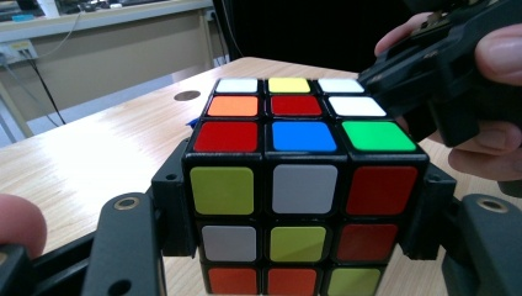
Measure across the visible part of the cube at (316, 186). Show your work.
Real span ≈ 6.1 cm
Endpoints: (185, 186), (420, 186)
Span in the image = 420 − 185 = 235 px
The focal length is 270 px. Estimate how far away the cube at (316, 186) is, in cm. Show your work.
Distance from the camera = focal length × real span / span in the image = 270 × 6.1 / 235 = 7.0 cm
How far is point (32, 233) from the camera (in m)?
0.066
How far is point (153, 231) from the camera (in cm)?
6.0
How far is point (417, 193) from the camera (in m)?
0.070
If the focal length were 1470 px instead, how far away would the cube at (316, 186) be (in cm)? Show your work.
Distance from the camera = focal length × real span / span in the image = 1470 × 6.1 / 235 = 38.2 cm
